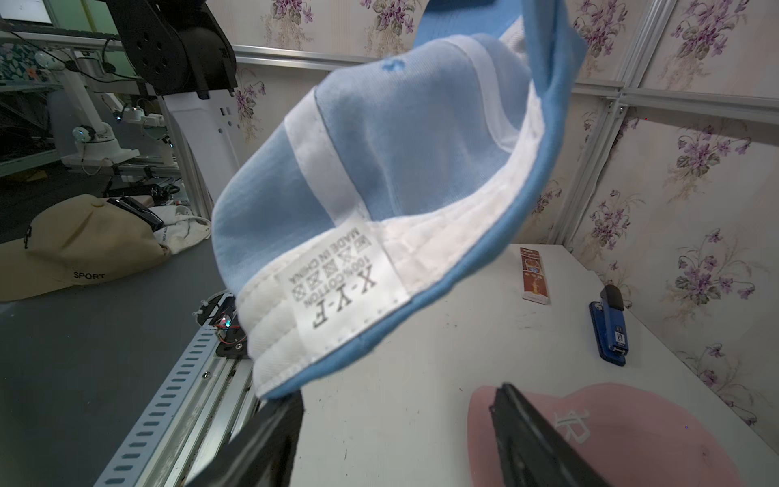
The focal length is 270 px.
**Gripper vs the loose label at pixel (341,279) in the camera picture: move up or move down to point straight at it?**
up

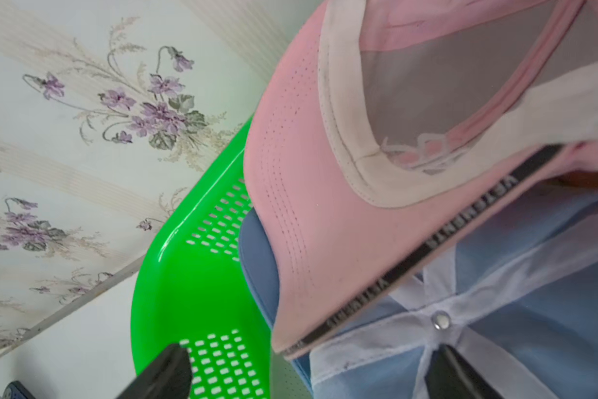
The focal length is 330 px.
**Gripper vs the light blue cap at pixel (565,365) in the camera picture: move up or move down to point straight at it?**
down

